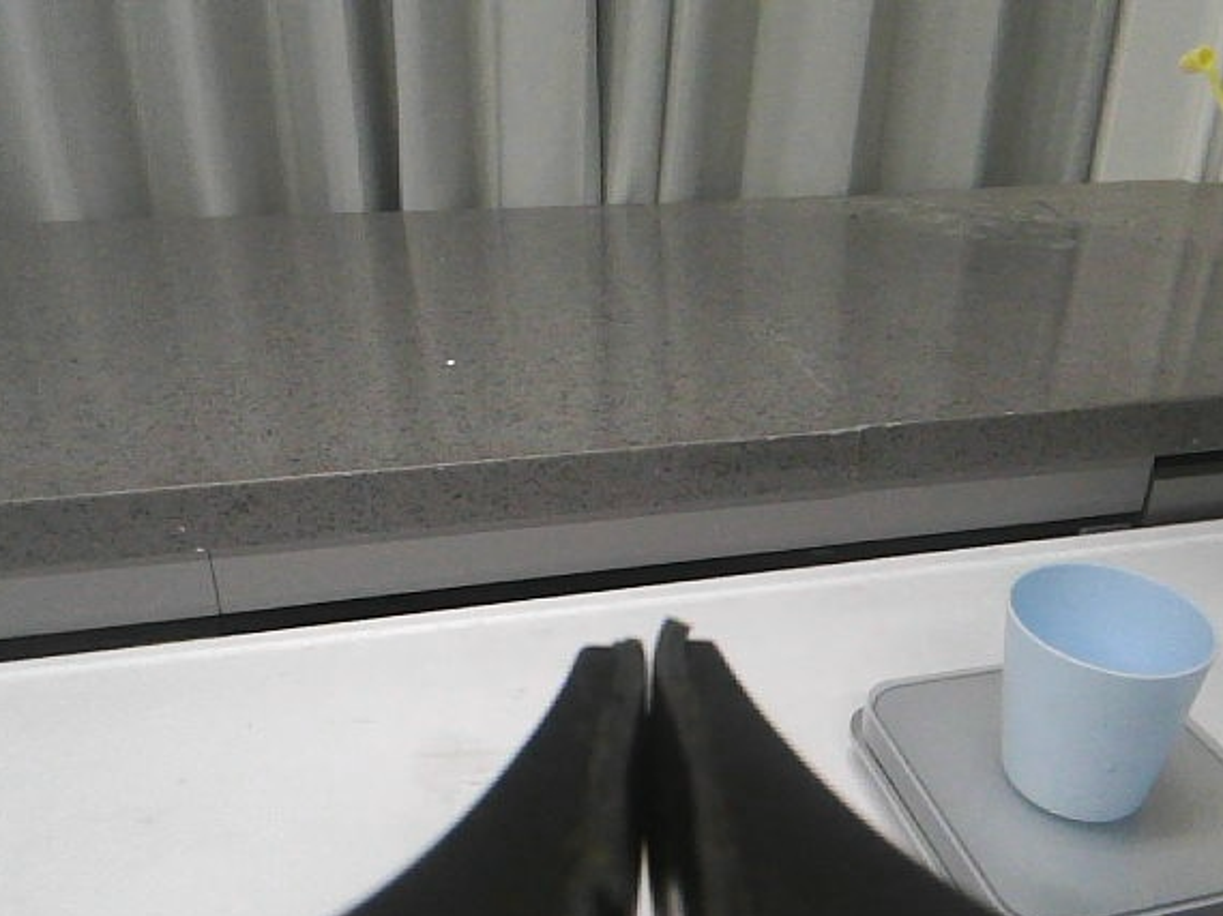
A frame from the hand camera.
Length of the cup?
99 mm.
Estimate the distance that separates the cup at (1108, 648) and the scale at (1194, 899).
95 mm.
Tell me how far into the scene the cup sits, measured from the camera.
429 mm.
